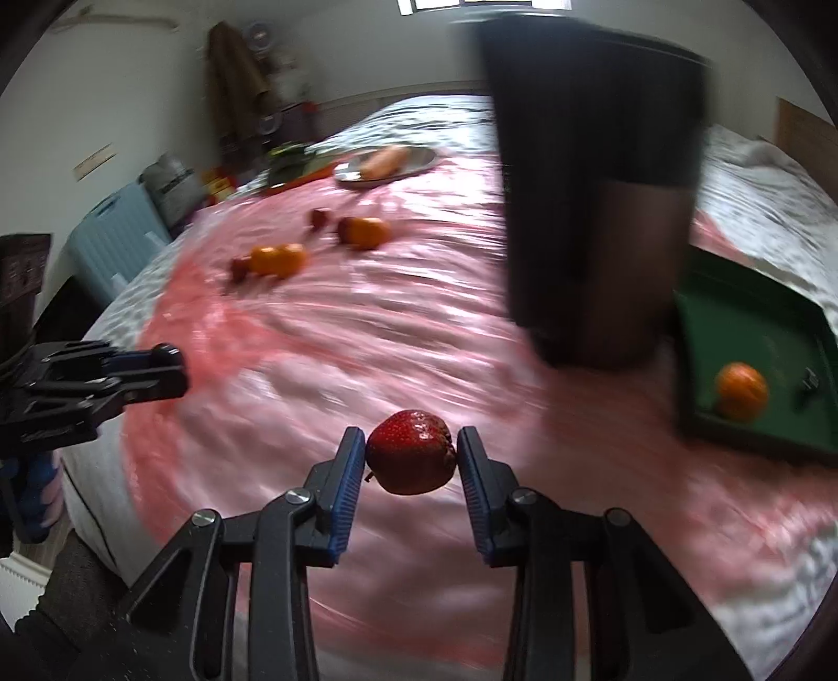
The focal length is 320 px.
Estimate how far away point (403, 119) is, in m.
0.816
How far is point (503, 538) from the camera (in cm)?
6.7
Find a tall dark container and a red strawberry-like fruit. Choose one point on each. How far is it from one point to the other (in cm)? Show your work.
Tall dark container: pixel (596, 209), depth ≈ 13.2 cm
Red strawberry-like fruit: pixel (410, 451), depth ≈ 10.8 cm
Gap in the image plane ≈ 14.2 cm
Depth gap = 13.2 − 10.8 = 2.4 cm
Distance = √(gap in the image plane² + depth gap²) = √(14.2² + 2.4²) = 14.4 cm
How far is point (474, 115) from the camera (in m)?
0.793
